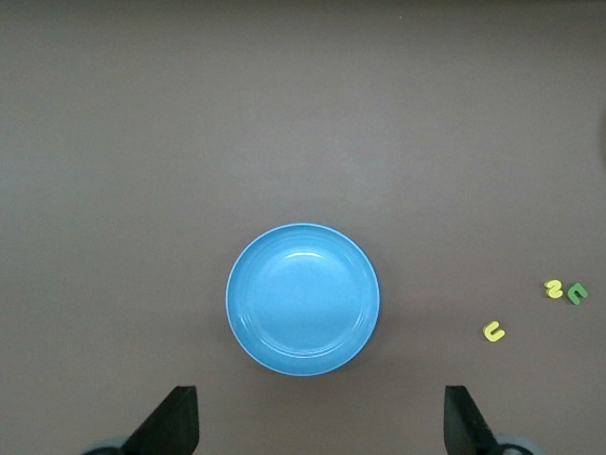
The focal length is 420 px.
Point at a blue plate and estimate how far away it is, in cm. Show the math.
Pixel: (304, 290)
Edges: (226, 299), (378, 299)
Apparent span = 378 − 226 = 152 px
Actual span ≈ 19.6 cm
Distance = focal length × actual span ÷ apparent span = 420 × 19.6 ÷ 152 = 54.2 cm
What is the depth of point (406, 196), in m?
0.56
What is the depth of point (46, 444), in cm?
55.5
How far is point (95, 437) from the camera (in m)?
0.56
